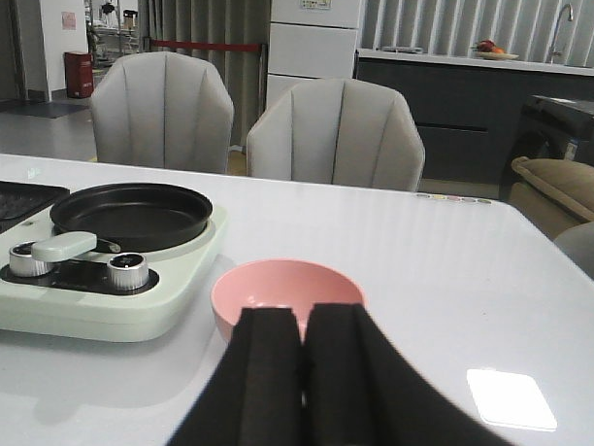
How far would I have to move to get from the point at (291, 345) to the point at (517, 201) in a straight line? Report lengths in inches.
~66.5 in

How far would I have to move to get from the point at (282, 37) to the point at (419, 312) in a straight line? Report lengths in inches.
~115.7 in

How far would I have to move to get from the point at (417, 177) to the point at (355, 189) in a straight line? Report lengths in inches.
~15.0 in

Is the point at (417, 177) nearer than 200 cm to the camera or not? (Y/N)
Y

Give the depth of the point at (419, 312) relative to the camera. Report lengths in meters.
~0.515 m

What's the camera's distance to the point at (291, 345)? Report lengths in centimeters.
~9.8 cm

